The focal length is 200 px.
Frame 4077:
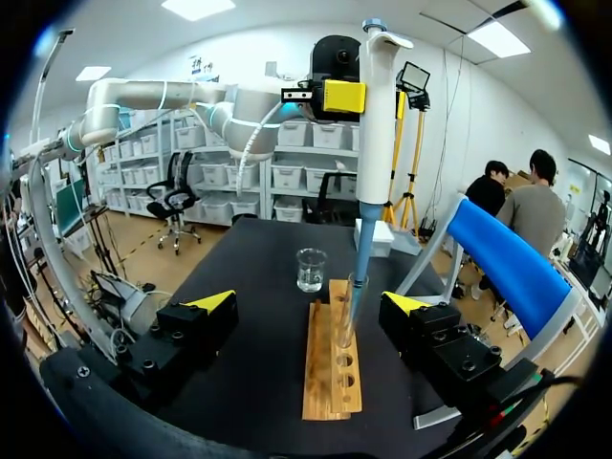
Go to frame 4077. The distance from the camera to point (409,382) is 22.9 centimetres.
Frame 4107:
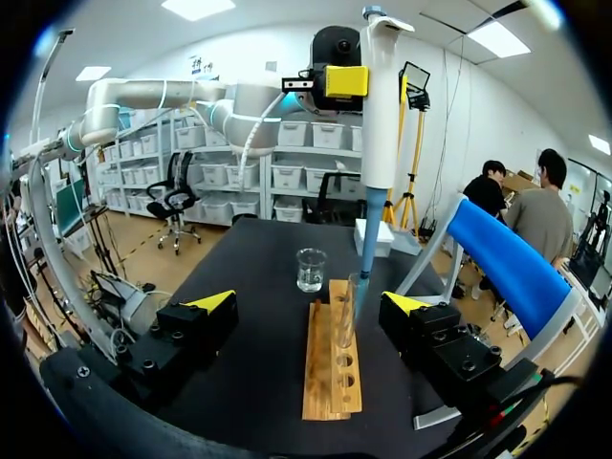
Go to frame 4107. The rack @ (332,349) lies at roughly 23.0 centimetres from the camera.
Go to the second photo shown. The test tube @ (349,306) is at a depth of 19.8 centimetres.
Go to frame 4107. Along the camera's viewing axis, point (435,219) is 238.3 centimetres out.
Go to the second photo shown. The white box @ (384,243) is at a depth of 56.5 centimetres.
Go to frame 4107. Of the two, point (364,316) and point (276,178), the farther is point (276,178).
